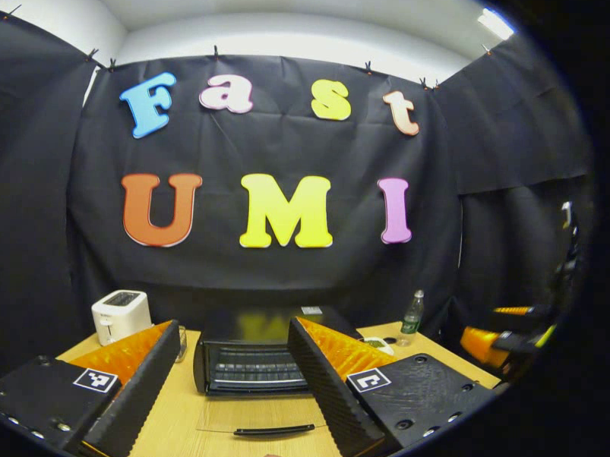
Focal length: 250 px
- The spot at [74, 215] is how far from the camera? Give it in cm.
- about 58.7 cm
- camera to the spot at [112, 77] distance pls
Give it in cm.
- about 63.6 cm
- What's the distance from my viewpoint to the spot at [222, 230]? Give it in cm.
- about 76.6 cm
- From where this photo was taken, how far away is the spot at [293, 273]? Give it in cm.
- about 81.0 cm
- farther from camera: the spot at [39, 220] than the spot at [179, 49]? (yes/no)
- no
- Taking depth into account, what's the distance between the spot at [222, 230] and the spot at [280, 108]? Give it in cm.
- about 59.5 cm
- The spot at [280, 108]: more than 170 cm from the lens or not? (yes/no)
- no
